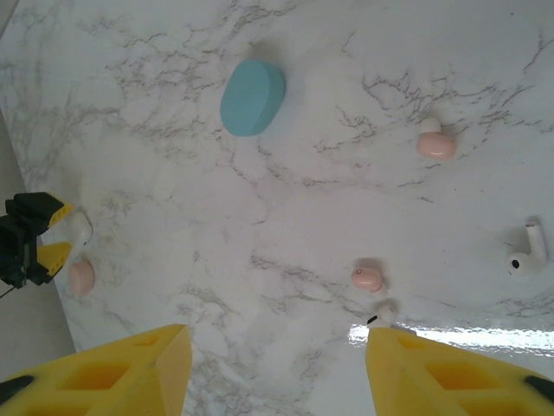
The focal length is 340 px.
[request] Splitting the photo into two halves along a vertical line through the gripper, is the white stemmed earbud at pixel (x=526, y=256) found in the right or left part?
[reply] Right.
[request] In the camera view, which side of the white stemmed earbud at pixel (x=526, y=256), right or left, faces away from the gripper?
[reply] Right.
